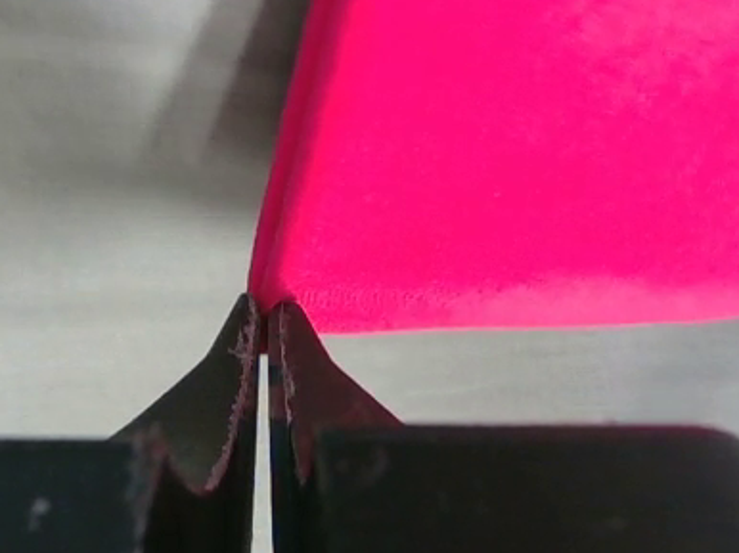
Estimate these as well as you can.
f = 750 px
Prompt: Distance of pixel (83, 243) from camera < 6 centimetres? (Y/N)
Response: N

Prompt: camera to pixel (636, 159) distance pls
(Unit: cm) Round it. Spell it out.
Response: twenty centimetres

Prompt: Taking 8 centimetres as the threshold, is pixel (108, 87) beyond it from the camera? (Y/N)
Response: Y

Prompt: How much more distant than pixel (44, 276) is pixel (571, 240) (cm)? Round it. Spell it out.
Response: five centimetres

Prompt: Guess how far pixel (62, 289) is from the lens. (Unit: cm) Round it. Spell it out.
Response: sixteen centimetres

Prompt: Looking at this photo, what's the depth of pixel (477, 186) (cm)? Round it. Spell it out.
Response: eighteen centimetres

